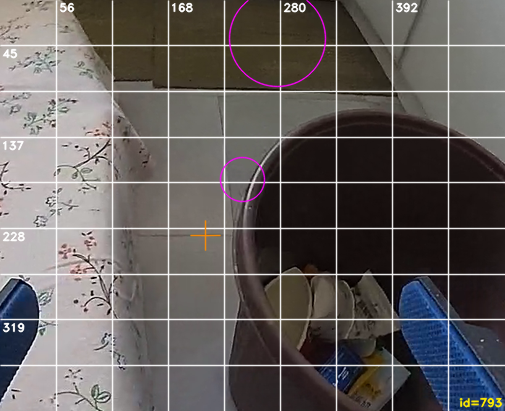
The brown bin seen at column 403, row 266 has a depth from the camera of 46.0 cm.
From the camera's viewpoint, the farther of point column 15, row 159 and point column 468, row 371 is point column 15, row 159.
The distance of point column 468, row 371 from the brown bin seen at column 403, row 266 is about 40.2 cm.
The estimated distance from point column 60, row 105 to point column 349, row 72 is 68.1 cm.
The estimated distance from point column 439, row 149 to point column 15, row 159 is 34.7 cm.
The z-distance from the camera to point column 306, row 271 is 49.1 cm.
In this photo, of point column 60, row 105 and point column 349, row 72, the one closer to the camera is point column 60, row 105.
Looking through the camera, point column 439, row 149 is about 36.0 cm away.
